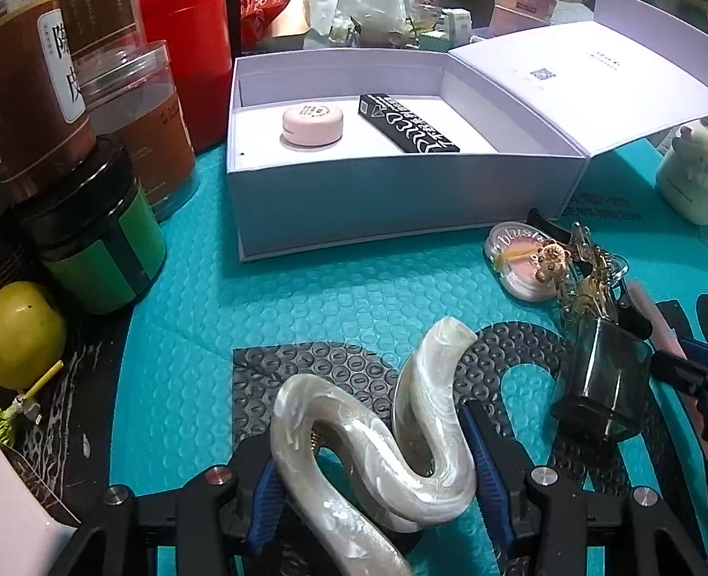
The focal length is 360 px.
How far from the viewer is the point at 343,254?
20.2 cm

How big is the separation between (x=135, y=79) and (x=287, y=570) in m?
0.247

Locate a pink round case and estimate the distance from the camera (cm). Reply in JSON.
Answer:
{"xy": [313, 124], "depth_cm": 25.6}

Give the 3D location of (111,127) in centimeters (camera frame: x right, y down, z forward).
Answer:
(-13.9, -9.3, 15.8)

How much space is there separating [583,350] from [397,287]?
3.85 inches

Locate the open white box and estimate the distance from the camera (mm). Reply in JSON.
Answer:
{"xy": [403, 195], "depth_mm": 188}

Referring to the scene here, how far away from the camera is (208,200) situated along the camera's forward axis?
0.759 ft

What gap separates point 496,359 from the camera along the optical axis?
0.163 m

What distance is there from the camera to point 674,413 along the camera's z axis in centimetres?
14.0

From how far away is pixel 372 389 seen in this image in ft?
0.497

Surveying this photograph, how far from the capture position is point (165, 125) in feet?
0.610

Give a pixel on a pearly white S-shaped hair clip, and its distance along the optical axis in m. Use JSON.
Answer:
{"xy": [379, 467], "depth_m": 0.089}

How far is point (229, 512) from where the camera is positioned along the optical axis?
0.066 m

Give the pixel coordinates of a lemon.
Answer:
(20, 334)

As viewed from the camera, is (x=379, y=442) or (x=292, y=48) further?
(x=292, y=48)

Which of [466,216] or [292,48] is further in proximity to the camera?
[292,48]

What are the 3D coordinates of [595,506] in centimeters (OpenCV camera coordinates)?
(5.7, 5.1, 6.0)

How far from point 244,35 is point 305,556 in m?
0.471

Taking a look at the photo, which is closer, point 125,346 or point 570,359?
point 570,359

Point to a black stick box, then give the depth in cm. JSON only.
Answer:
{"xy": [409, 123], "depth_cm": 26.8}

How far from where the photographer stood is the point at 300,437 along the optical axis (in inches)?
3.52

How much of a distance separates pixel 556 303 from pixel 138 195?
23.8 cm
